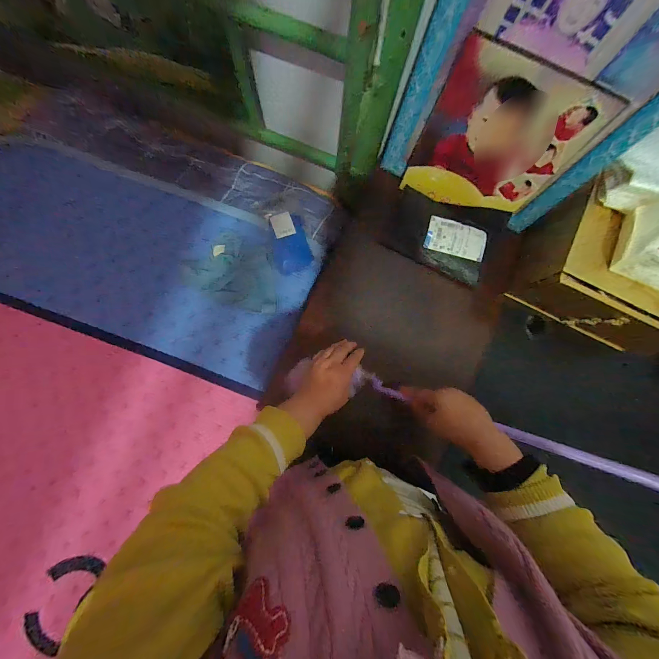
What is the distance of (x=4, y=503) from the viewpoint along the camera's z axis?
0.790 metres

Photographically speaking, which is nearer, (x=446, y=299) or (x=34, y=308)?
(x=446, y=299)

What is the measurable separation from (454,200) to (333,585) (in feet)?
2.328

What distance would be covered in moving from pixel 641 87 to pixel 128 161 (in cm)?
116.7

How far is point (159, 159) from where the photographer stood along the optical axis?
2.957 ft

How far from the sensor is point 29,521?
2.526 ft

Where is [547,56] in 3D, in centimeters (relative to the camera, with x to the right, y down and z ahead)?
(31.3, -39.1, 41.7)

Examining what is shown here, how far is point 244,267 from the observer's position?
0.828m

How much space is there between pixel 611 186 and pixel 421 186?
32.8 centimetres

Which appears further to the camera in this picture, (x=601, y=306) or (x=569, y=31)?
(x=601, y=306)

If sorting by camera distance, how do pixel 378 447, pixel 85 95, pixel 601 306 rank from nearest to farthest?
pixel 601 306
pixel 378 447
pixel 85 95

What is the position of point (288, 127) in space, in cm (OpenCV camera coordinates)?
(-11.6, -56.7, 81.5)

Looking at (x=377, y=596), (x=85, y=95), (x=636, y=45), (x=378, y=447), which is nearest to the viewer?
(x=377, y=596)

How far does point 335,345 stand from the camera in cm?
53.7

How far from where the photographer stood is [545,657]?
0.187m

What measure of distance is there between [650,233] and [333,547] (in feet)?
2.125

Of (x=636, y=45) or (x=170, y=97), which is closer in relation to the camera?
(x=636, y=45)

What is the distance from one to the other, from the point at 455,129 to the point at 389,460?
27.92 inches

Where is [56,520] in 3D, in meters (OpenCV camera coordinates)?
(-0.707, 0.496, 0.754)

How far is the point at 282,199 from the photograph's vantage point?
837mm

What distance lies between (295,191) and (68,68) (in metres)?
0.649

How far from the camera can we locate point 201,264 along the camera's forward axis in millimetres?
832

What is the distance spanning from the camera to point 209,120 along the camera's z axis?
0.927m
